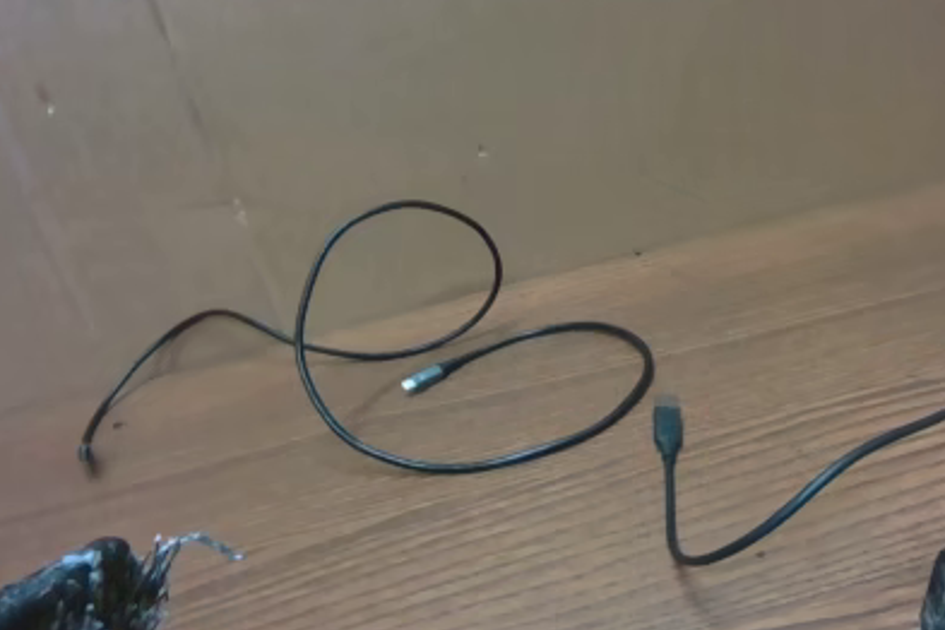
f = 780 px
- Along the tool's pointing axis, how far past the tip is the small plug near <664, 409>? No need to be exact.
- 29 centimetres along the approach axis.
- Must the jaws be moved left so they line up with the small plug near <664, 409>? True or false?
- false
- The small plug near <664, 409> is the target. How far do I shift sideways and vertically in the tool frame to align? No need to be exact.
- Move 6 centimetres to the right and 16 centimetres down.
